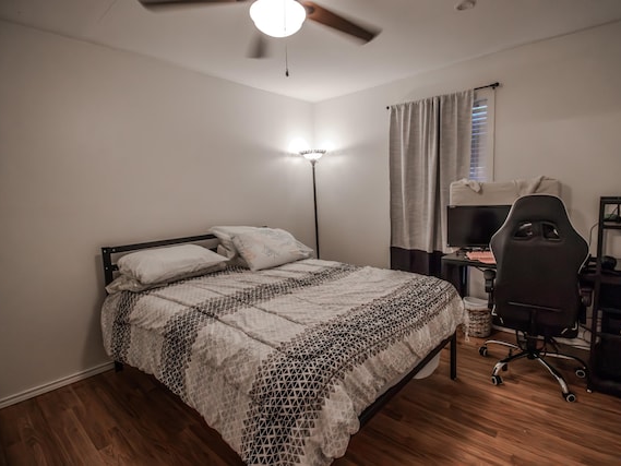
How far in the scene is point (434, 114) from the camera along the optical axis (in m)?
3.16

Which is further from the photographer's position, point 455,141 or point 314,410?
point 455,141

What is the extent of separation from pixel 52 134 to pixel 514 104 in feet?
11.8

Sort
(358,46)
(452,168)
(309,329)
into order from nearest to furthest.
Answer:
(309,329) → (358,46) → (452,168)

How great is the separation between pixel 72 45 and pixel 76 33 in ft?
0.37

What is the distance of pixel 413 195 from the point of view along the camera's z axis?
346 cm

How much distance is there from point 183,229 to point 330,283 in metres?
1.55

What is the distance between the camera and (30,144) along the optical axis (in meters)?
2.31

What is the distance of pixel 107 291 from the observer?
2.57 m

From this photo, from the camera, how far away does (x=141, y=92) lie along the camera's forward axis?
2.80m

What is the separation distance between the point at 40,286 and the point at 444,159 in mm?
3456

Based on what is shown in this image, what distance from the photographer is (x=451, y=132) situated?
10.2ft

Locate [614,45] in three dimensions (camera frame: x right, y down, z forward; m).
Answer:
(2.19, -1.35, 2.30)

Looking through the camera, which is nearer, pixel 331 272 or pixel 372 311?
pixel 372 311

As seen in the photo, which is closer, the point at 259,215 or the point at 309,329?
the point at 309,329

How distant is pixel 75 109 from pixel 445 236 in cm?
327

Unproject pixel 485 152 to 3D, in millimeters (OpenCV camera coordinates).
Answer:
(1596, -736, 2971)

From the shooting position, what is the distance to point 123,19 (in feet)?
7.22

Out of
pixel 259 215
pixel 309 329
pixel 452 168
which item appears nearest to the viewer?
pixel 309 329

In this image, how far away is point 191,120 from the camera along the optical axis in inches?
123

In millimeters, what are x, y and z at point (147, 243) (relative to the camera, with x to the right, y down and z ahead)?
(-1347, 91, 2812)

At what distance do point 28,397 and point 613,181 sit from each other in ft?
14.6

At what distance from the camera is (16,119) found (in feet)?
7.41
